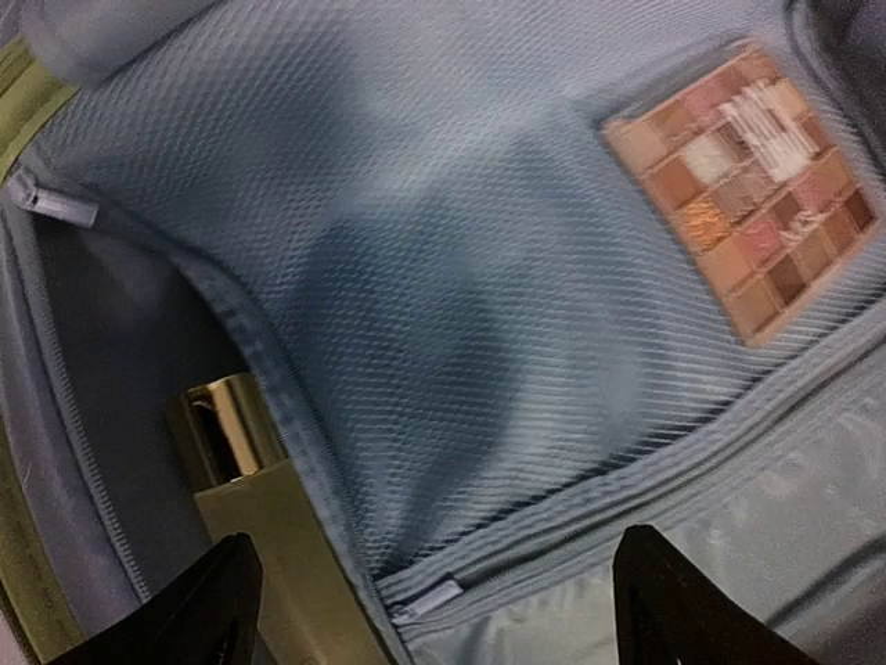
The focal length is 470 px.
Input: Sorting the eyeshadow palette at pixel (741, 187) and the gold-capped bottle at pixel (263, 485) by pixel x in descending order, which comes first, the gold-capped bottle at pixel (263, 485) or the eyeshadow palette at pixel (741, 187)?
Output: the eyeshadow palette
Input: If the gripper is at the image centre, which way, left or right, must it move in the image to reach the gold-capped bottle at pixel (263, 485)?
Output: left
Input: In a top-to-bottom list of what's in the photo, would the eyeshadow palette at pixel (741, 187) be placed after the gold-capped bottle at pixel (263, 485)?
Output: no
Input: Counting everything to the gripper's right as seen by the camera, is the eyeshadow palette at pixel (741, 187) one of the things counted?
Output: yes
